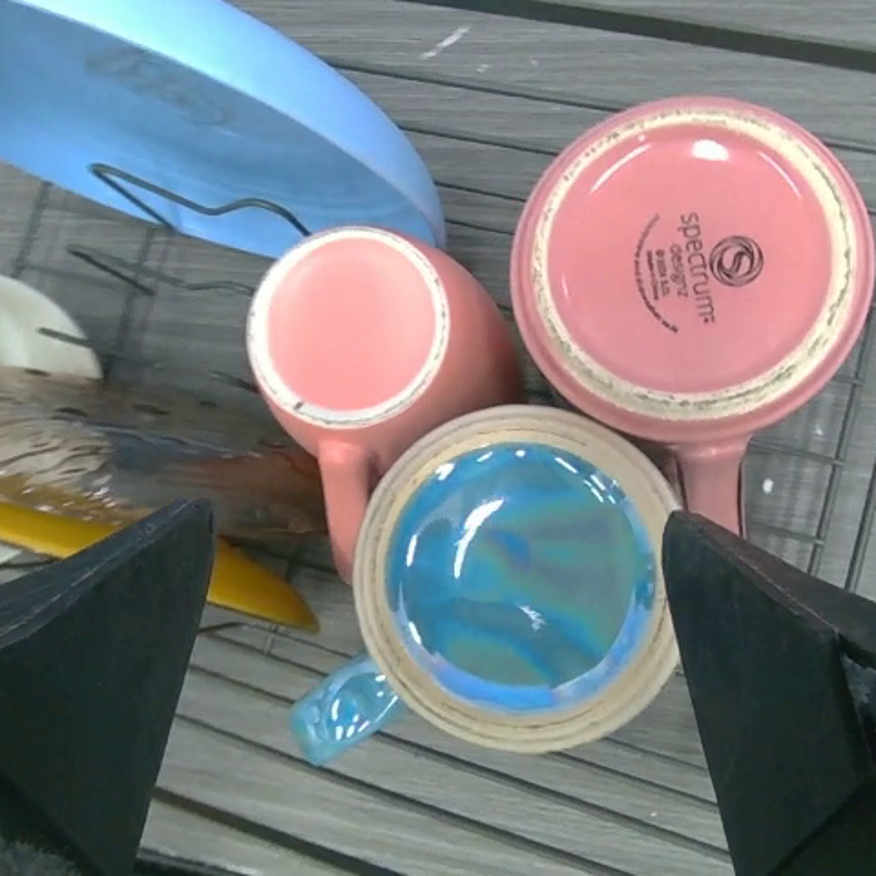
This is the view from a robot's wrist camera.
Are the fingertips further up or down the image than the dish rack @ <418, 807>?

The fingertips are further up in the image.

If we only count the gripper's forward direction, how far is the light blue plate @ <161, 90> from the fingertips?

17.5cm ahead.

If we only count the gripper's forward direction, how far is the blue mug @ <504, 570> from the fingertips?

1.7cm ahead.

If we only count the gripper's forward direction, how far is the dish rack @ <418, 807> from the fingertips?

0.7cm ahead.

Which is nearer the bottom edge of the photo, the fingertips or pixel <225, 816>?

Pixel <225, 816> is closer to the bottom edge than the fingertips.

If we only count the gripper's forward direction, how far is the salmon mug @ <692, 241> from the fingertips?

7.9cm ahead.

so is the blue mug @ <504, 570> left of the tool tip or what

no

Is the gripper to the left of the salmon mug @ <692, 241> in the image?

yes

